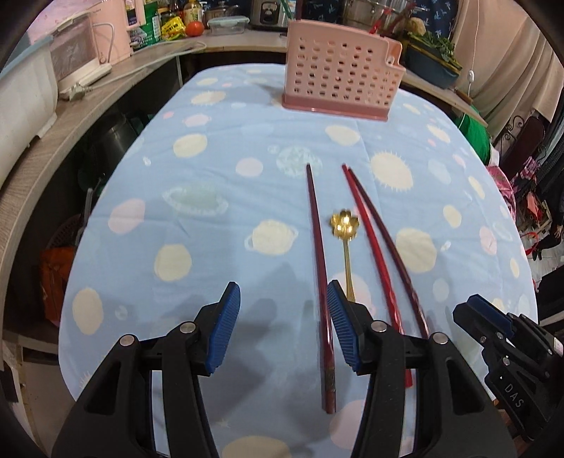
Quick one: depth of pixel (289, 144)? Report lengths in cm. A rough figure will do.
~25 centimeters
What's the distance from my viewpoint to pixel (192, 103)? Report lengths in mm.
~301 millimeters
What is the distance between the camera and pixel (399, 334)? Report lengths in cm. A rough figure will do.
~7 centimeters
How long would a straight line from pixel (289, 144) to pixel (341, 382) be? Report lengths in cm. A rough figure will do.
~25 centimeters
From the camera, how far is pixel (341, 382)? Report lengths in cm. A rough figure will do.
~13 centimeters
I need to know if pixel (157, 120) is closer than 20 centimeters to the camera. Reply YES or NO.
NO
